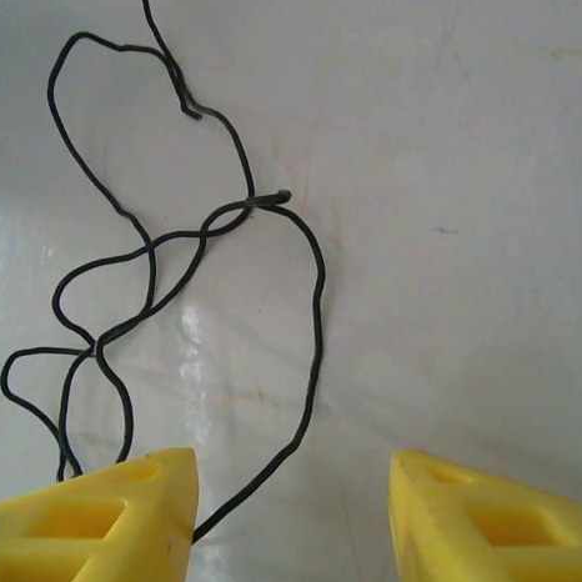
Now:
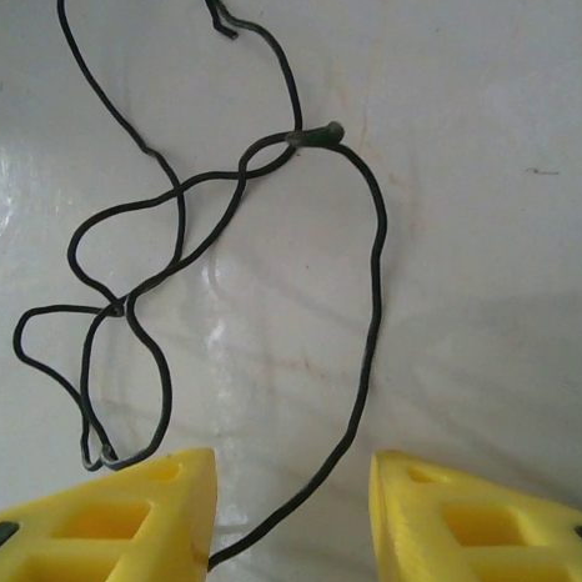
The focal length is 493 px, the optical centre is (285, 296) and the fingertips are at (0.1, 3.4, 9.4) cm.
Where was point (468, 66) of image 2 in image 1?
[388, 147]
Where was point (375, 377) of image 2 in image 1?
[319, 403]
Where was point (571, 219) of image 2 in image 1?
[469, 268]
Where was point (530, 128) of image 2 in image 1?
[436, 196]
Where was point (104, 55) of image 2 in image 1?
[86, 131]
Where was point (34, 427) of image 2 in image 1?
[14, 462]
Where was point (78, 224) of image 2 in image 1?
[61, 276]
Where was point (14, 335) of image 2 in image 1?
[1, 375]
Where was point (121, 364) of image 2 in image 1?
[98, 400]
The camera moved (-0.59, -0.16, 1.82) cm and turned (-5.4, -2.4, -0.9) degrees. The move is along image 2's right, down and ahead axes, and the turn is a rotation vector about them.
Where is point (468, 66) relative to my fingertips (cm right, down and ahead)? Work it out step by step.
Same point in image 1: (388, 147)
Lens distortion: small
Without the rotation = (388, 147) rotated by (5.4, 2.4, 0.9) degrees = (416, 95)
Parallax in x = 416 - 468 = -52 px
Pixels from centre = 416 - 285 = 131 px
Depth = (focal length × move right - pixels from centre × move ahead) / parallax = (493 × (-0.59) - 131 × 1.82) / (-52) = (-290.87 - 238.42) / (-52) = -529.29 / (-52) = 10.2 cm
Right of the camera = (x - centre x) × depth / focal length = (468 - 285) × 10.2 / 493 = 3.8 cm
Down from the camera = (y - centre y) × depth / focal length = (66 - 296) × 10.2 / 493 = -4.8 cm
From the fingertips = (right, down, depth) - fingertips = (3.8, -4.8, 10.2) - (0.1, 3.4, 9.4) = (3.7, -8.2, 0.8) cm
Is that point where the fingertips would close? no
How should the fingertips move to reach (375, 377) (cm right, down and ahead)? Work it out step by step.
Same point in image 1: (319, 403)
Lens distortion: small
Without the rotation = (319, 403) rotated by (5.4, 2.4, 0.9) degrees = (338, 356)
Parallax in x = 338 - 375 = -37 px
Pixels from centre = 338 - 285 = 53 px
Depth = (focal length × move right - pixels from centre × move ahead) / parallax = (493 × (-0.59) - 53 × 1.82) / (-37) = (-290.87 - 96.46) / (-37) = -387.33 / (-37) = 10.5 cm
Right of the camera = (x - centre x) × depth / focal length = (375 - 285) × 10.5 / 493 = 1.9 cm
Down from the camera = (y - centre y) × depth / focal length = (377 - 296) × 10.5 / 493 = 1.7 cm
From the fingertips = (right, down, depth) - fingertips = (1.9, 1.7, 10.5) - (0.1, 3.4, 9.4) = (1.8, -1.7, 1.1) cm
Is that point where the fingertips would close? no
